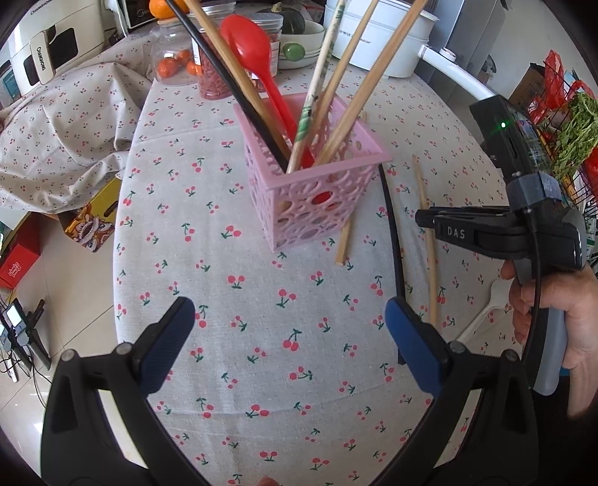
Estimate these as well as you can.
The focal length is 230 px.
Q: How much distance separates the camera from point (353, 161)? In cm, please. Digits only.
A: 11.4
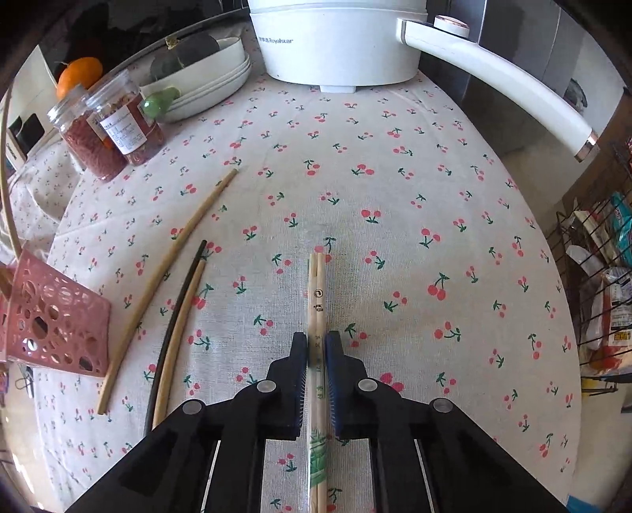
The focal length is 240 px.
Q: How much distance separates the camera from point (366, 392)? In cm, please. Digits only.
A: 7.3
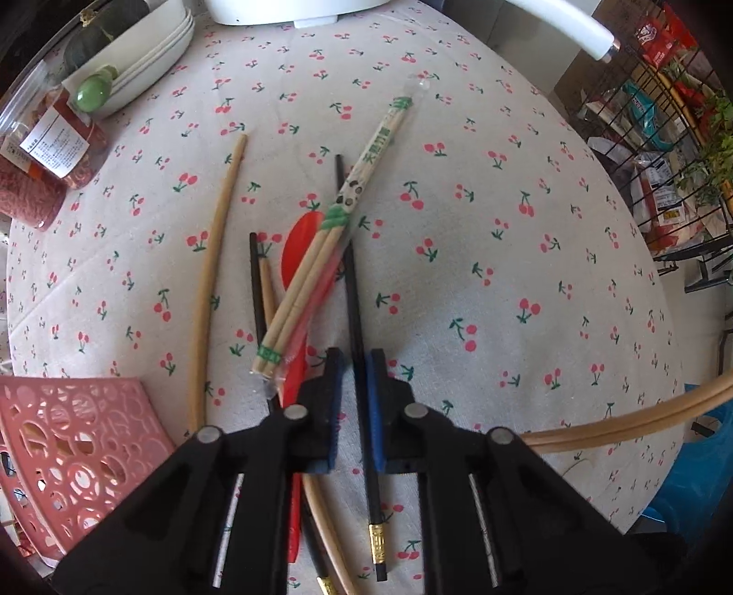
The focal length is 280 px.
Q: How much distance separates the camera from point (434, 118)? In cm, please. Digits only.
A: 15.8
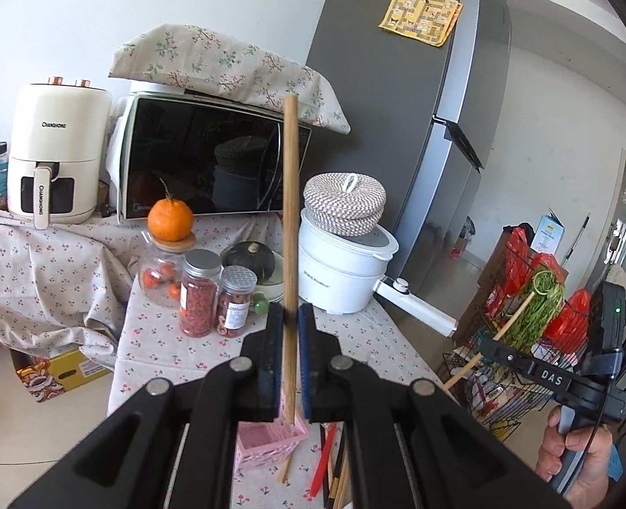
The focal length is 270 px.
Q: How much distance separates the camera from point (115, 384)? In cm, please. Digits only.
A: 26.9
